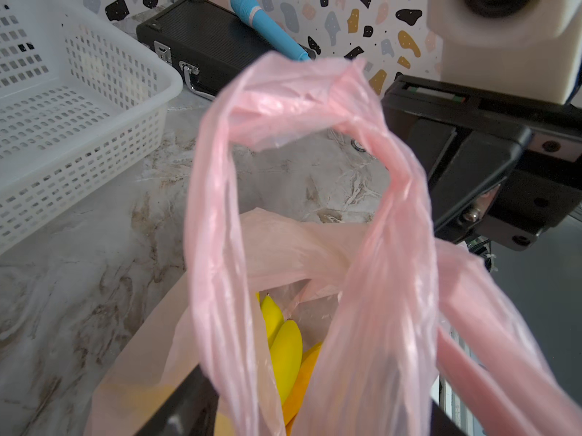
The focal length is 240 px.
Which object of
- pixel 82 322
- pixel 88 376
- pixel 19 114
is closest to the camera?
pixel 88 376

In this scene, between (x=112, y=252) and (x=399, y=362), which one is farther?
(x=112, y=252)

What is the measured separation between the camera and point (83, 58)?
375 mm

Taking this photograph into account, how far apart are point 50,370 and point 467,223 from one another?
354mm

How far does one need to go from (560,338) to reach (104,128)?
729 mm

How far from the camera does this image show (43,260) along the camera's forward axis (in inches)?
10.73

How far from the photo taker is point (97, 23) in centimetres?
33.9

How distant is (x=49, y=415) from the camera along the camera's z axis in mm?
212

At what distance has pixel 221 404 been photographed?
101 millimetres

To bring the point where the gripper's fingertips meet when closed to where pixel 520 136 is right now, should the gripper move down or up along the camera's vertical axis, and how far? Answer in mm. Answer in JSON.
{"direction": "up", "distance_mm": 86}

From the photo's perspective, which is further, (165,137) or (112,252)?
(165,137)

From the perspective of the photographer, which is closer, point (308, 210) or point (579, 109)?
point (579, 109)

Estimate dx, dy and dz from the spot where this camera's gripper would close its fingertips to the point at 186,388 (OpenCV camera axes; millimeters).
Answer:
(-35, -5, -20)

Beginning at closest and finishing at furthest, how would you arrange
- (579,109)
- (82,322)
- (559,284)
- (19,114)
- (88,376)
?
(579,109)
(88,376)
(82,322)
(19,114)
(559,284)

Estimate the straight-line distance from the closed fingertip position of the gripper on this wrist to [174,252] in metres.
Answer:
0.266

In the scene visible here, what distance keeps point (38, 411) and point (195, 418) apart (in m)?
0.257

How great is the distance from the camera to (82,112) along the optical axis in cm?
38.2

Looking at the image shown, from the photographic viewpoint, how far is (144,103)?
0.287m

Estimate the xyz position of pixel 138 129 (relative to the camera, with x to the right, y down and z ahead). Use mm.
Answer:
(-187, -101, 313)

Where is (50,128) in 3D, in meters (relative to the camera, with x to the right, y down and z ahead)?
(-0.332, -0.115, 0.355)

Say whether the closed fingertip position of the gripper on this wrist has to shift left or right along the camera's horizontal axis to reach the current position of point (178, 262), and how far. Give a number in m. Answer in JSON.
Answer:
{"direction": "left", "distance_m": 0.143}

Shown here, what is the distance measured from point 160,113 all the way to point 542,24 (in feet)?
1.193

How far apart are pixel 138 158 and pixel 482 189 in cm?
39.2

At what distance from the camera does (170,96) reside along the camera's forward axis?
1.014 ft

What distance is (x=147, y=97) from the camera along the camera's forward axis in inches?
14.23

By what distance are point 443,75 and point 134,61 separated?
0.379 metres

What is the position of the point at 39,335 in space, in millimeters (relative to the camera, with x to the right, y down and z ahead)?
(-241, 105, 238)
